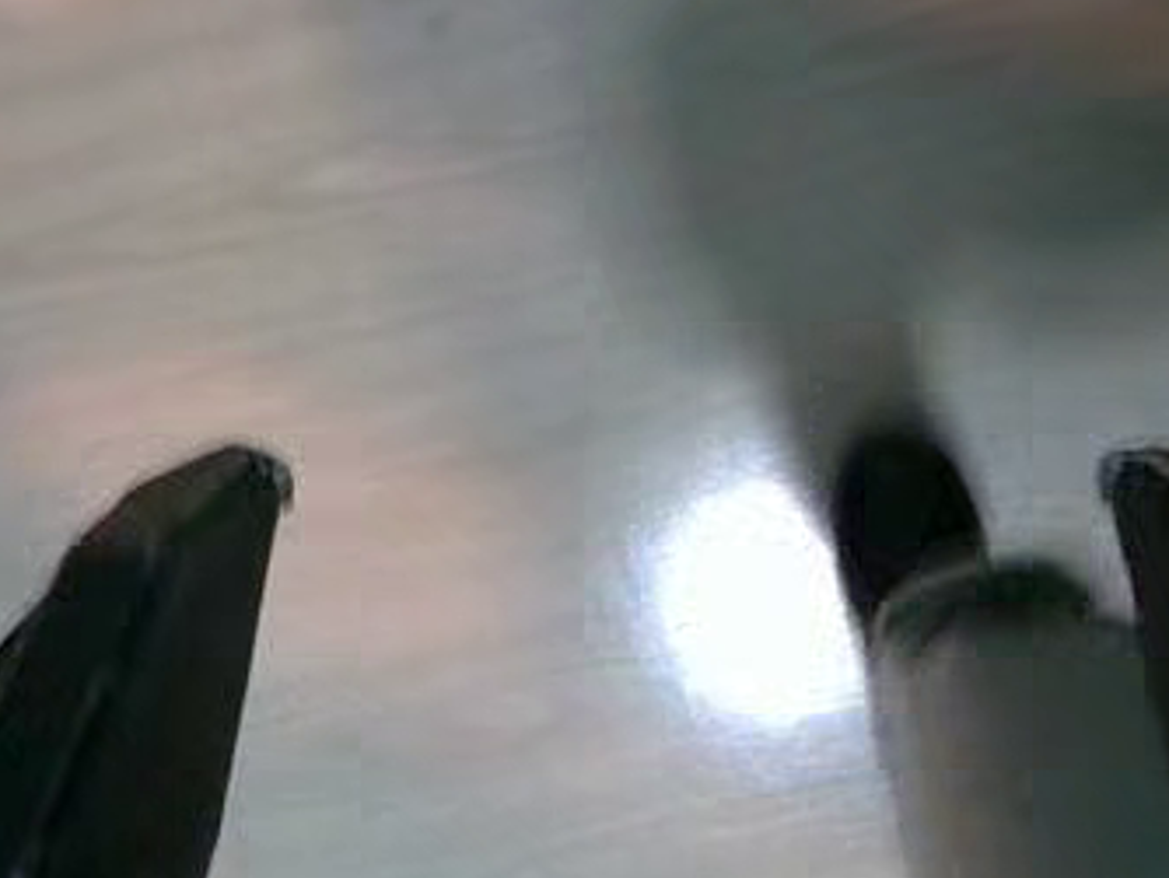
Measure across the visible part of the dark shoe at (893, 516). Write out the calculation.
Physical size ≈ 6.5 cm
Edge pixels: (837, 545), (965, 481)
Apparent size = √((965 - 837)² + (545 - 481)²) = 143 px
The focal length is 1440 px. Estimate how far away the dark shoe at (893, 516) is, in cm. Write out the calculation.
Depth = focal length × physical size / apparent size = 1440 × 6.5 / 143 = 65.5 cm
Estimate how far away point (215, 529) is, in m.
0.094
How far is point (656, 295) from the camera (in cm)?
66.1
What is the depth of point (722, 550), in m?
0.662
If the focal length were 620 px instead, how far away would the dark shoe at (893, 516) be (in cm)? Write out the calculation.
Depth = focal length × physical size / apparent size = 620 × 6.5 / 143 = 28.2 cm
